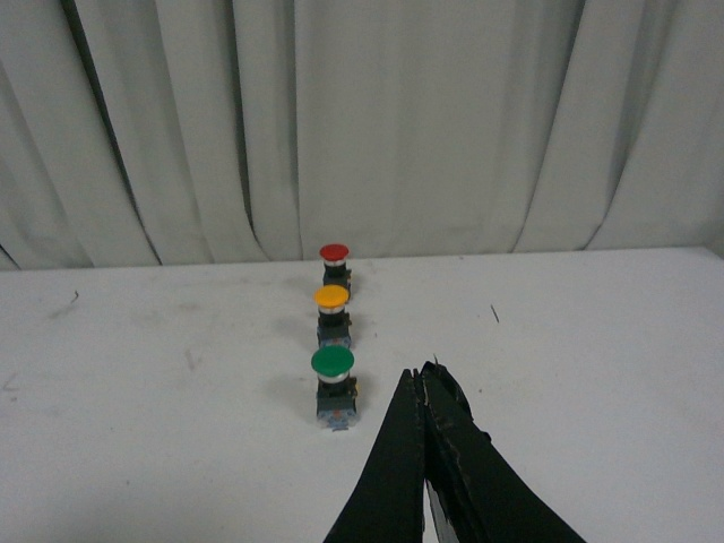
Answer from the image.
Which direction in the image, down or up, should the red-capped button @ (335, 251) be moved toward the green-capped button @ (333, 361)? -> down
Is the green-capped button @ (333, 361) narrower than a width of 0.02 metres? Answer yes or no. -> no
